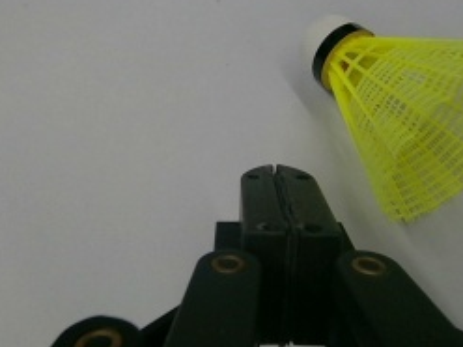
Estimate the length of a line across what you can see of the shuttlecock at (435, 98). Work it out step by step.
True span ≈ 6.0 cm
Edge pixels: (432, 209), (437, 39)
Span in the image = √((437 - 432)² + (209 - 39)²) = 170 px
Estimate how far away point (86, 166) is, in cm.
17.4
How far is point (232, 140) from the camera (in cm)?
16.9
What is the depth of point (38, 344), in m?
0.148
